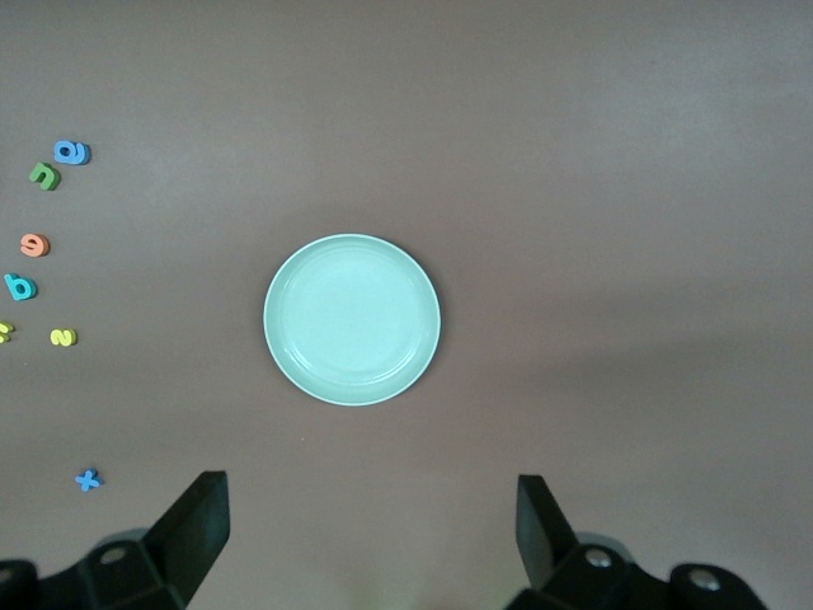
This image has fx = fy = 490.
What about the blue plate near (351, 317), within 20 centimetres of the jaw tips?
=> no
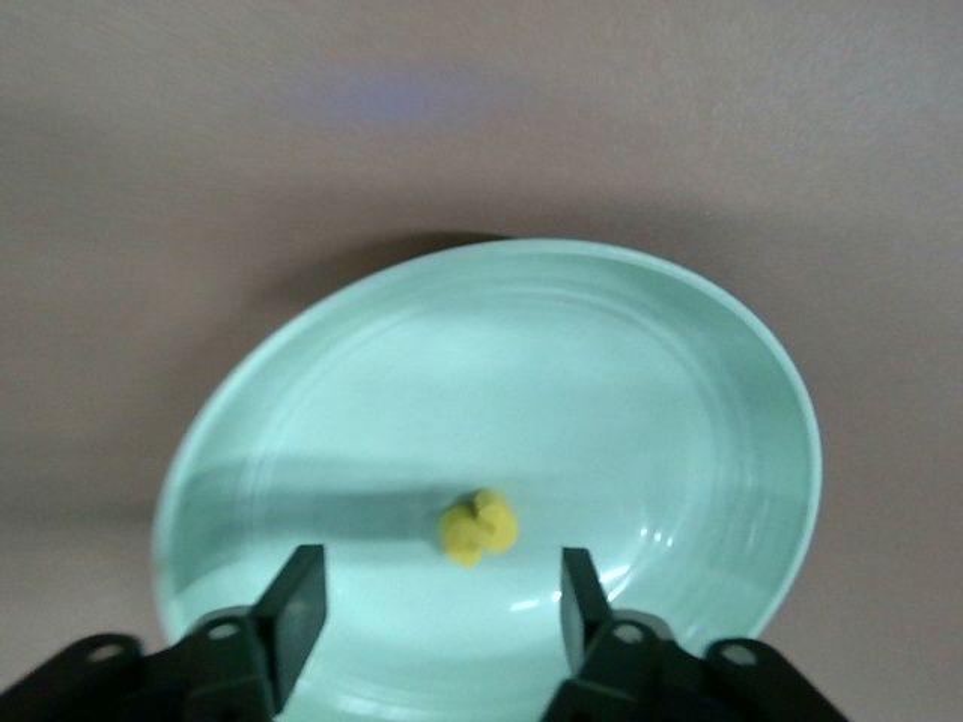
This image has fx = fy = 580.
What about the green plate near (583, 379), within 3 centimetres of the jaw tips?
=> no
